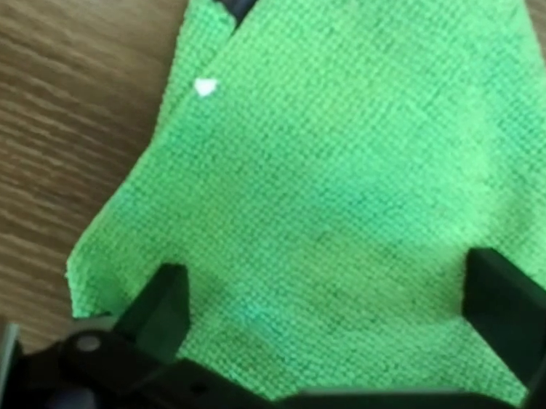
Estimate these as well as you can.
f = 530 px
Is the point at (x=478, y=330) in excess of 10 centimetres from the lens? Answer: yes
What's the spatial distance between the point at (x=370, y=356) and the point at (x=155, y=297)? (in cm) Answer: 7.0 centimetres
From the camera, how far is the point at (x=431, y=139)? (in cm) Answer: 15.4 centimetres
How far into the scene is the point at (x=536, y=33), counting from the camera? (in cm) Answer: 16.2 centimetres
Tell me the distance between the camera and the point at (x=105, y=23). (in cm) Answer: 14.3 centimetres
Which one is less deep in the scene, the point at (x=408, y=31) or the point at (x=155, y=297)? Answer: the point at (x=155, y=297)
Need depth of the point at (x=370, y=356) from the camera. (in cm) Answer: 16.0 centimetres
